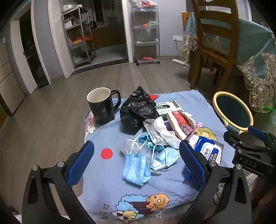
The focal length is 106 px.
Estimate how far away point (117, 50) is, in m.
2.338
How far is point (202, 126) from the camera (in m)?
0.330
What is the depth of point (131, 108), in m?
0.326
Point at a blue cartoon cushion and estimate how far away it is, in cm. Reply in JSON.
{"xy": [107, 174], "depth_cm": 24.5}
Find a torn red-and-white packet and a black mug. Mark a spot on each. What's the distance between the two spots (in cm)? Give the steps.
Torn red-and-white packet: at (181, 123), depth ≈ 30.8 cm
Black mug: at (102, 106), depth ≈ 31.1 cm
Gap across the image ≈ 24.8 cm
Depth gap = 31.1 − 30.8 = 0.3 cm
Distance = √(gap across the image² + depth gap²) = √(24.8² + 0.3²) = 24.8 cm
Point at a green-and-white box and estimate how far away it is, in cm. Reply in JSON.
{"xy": [170, 107], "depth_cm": 38.5}
